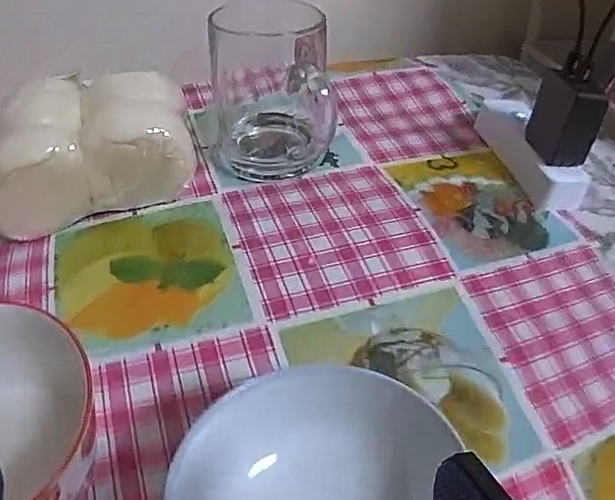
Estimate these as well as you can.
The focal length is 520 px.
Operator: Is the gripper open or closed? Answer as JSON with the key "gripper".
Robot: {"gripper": "open"}
Operator: depth of the spot at <256, 112>
Robot: About 35.1 centimetres.
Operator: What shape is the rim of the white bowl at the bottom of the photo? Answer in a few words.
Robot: Round, like a circle
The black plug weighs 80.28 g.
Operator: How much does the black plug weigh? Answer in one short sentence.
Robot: The black plug weighs 80.28 g.
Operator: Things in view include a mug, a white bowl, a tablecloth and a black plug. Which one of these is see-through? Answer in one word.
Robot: Mug
